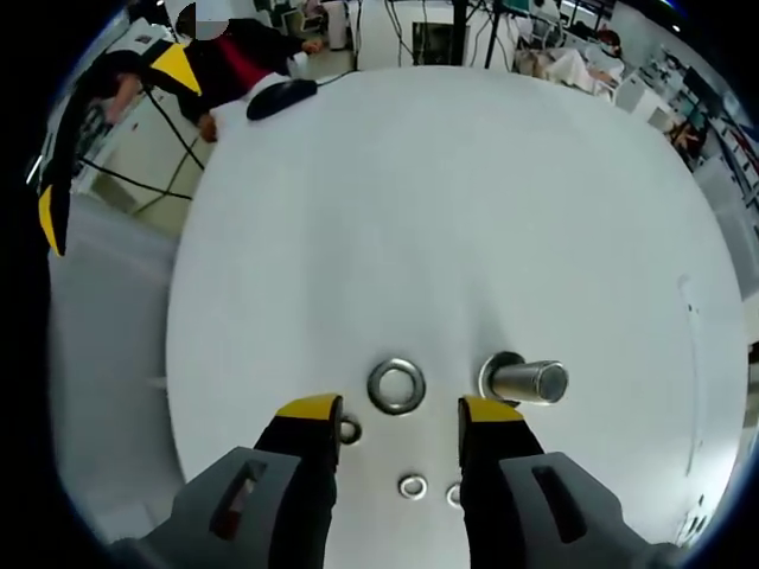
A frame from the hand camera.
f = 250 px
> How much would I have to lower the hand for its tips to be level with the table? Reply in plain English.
To bring its tips level with the table, the hand must descend 1.8 cm.
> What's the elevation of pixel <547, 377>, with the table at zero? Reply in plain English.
Relative to the table, the height of pixel <547, 377> is 6.5 cm.
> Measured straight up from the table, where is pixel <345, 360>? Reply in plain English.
Pixel <345, 360> is 0.0 cm above the table.
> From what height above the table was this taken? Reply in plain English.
The lens's height over the table is 15.7 cm.
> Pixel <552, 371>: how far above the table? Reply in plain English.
Pixel <552, 371> is 6.5 cm above the table.
